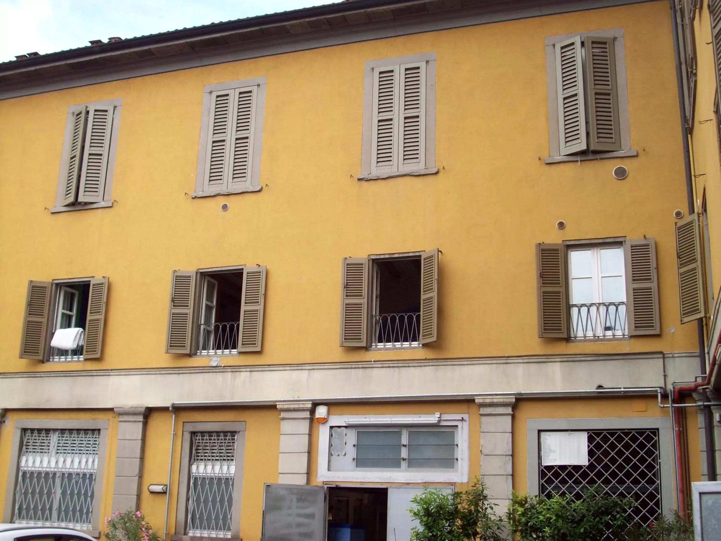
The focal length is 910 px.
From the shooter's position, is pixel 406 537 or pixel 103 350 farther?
pixel 103 350

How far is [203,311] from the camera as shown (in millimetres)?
16062

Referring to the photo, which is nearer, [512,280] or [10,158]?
[512,280]

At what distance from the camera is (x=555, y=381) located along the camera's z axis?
13.4m

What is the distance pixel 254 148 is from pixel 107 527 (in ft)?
22.8

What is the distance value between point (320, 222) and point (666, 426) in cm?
641

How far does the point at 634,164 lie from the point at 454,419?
4770 mm

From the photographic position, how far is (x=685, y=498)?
40.2 feet

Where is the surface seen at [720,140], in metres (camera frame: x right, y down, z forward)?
(3.84, -1.38, 9.71)

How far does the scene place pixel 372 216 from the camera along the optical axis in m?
15.2

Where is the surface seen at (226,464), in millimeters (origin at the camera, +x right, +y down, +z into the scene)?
(-2216, 3204, 15055)

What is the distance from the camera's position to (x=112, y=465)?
15.6m

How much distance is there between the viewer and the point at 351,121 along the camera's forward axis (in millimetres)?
15875

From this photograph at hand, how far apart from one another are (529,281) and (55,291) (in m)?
8.92

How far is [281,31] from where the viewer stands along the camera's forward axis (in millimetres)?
16594

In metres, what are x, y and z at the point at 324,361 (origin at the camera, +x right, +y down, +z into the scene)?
(-0.59, 1.48, 14.76)

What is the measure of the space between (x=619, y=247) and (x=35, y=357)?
1041 centimetres

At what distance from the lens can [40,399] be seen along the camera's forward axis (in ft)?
53.8

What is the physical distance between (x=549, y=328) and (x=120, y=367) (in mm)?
7523

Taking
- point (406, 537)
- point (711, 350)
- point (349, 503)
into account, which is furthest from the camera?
point (349, 503)

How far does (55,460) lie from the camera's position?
16.1 meters

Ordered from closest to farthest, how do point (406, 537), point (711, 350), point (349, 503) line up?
point (711, 350)
point (406, 537)
point (349, 503)
